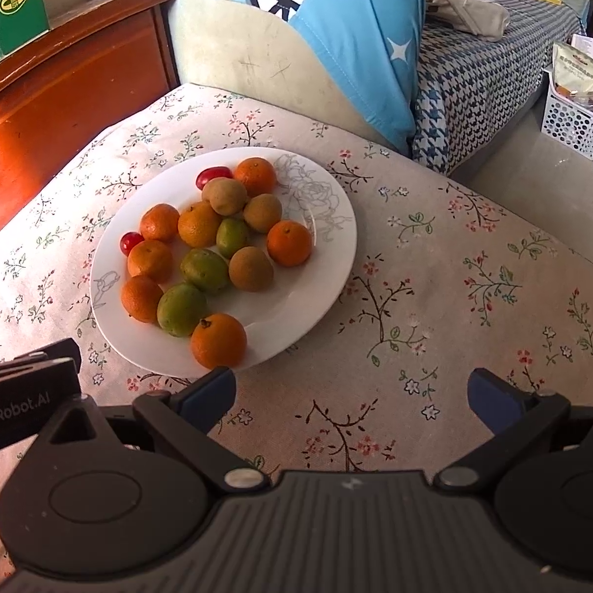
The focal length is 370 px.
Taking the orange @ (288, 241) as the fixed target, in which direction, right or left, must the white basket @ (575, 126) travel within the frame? left
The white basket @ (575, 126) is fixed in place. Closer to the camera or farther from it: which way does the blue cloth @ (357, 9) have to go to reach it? farther
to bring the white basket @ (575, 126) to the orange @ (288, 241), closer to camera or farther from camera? closer
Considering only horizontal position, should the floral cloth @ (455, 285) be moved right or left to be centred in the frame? left
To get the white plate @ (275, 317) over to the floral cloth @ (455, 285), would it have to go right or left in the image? right
